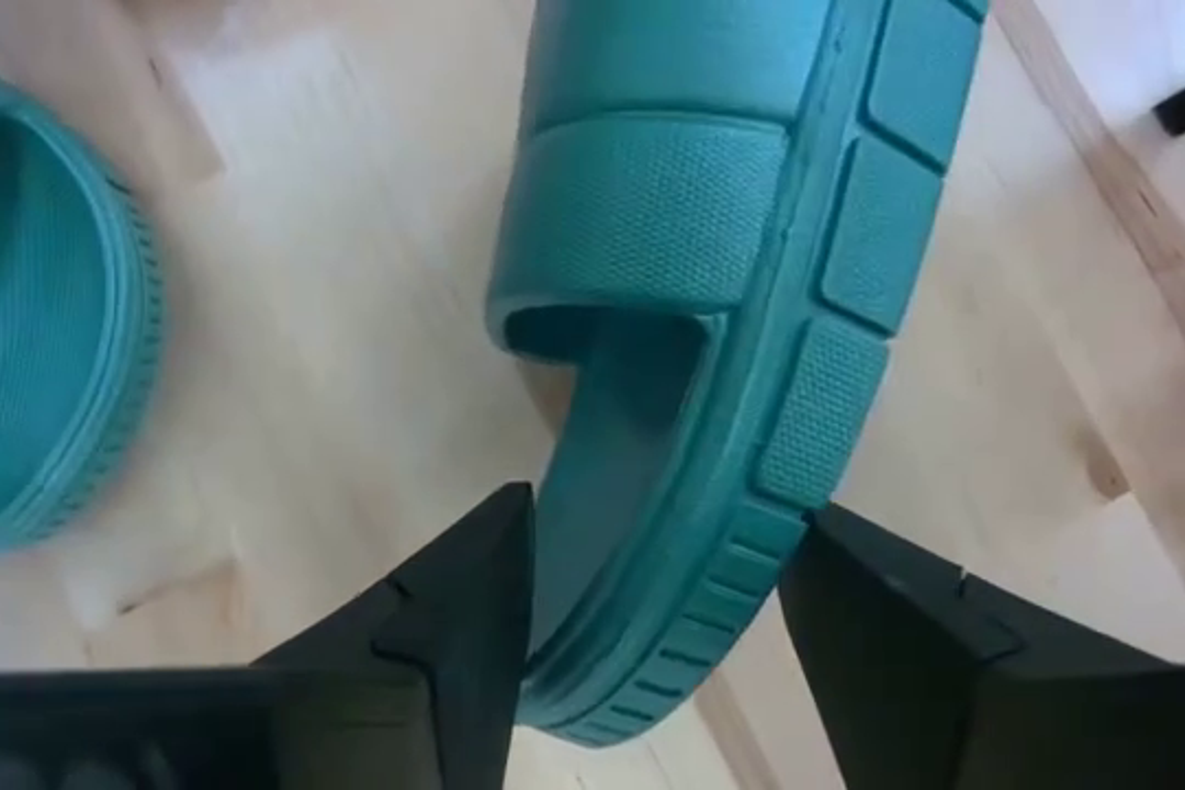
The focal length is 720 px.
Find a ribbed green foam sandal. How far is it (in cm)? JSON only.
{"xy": [31, 292], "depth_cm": 16.8}
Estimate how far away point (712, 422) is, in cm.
8.4
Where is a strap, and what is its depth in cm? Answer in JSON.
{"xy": [641, 194], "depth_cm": 8.4}
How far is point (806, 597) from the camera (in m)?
0.093
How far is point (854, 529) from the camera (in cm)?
8.8
